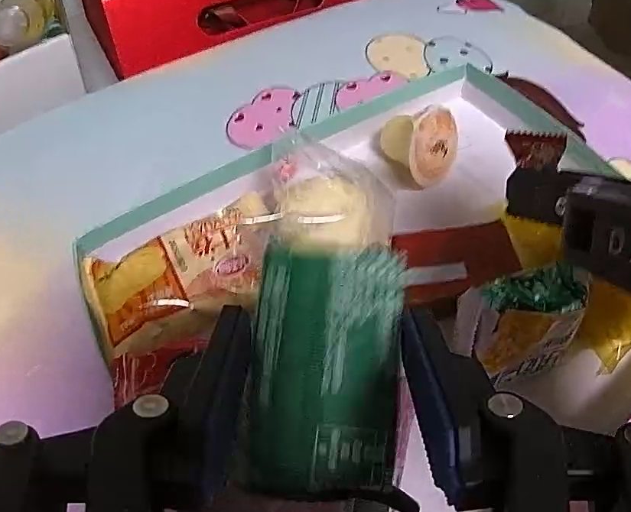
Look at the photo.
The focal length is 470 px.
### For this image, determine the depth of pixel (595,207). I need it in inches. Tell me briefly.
Maybe 3.2 inches.

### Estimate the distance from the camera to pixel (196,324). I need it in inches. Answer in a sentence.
Pixel (196,324) sits about 7.7 inches away.

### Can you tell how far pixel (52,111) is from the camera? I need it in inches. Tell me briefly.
13.1 inches, roughly.

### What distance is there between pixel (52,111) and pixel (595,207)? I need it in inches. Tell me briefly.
Roughly 15.2 inches.

